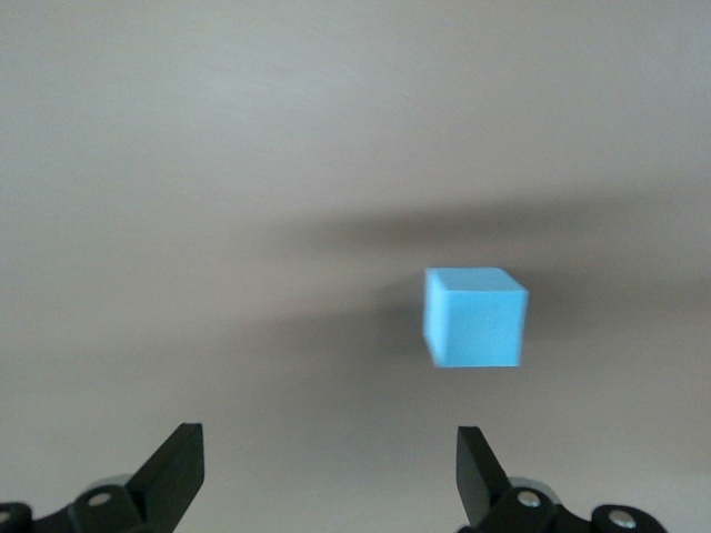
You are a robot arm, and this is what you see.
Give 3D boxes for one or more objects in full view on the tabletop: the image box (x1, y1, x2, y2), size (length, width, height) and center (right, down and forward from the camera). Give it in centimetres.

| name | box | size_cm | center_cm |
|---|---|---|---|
| blue cube | [423, 268, 528, 368] | [5.6, 5.1, 7.5] | [7.8, 2.9, 30.2] |

